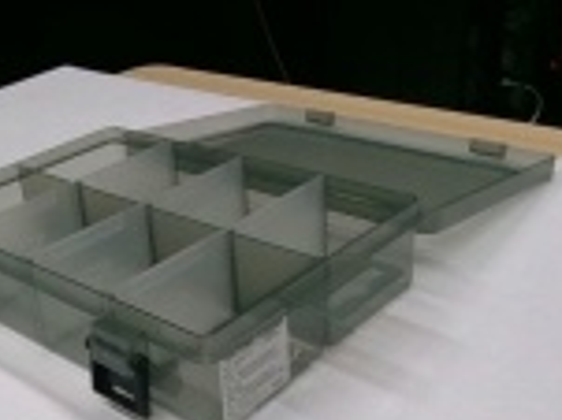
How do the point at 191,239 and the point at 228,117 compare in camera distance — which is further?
the point at 228,117

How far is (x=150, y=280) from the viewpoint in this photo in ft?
0.948

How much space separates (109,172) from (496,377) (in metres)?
0.202

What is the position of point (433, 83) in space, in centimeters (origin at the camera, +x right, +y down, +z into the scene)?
(26.8, -22.3, 149.4)

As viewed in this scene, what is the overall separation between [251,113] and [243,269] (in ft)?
0.771

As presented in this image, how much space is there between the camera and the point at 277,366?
10.92 inches

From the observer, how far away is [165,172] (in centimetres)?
41.5

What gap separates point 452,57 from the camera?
57.47 inches

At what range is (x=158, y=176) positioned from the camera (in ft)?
1.349

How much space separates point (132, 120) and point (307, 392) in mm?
340

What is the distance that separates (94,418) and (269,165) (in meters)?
0.150

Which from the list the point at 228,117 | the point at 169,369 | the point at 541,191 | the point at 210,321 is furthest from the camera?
the point at 228,117

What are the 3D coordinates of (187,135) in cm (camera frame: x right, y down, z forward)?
(-6.0, -4.6, 51.1)

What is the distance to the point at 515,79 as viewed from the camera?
5.899 feet

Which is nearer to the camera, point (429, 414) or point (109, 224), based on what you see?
point (429, 414)

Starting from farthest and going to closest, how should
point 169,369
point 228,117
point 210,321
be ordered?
point 228,117 → point 210,321 → point 169,369

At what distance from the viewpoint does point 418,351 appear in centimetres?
30.6

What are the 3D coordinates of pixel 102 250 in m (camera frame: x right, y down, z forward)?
(-0.075, 0.017, 0.331)

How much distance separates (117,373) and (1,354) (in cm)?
7.9

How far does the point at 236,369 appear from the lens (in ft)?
0.842

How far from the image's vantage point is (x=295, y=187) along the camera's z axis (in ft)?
1.236

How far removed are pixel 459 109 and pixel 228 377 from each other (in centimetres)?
131.8

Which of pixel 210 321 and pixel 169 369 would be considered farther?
pixel 210 321
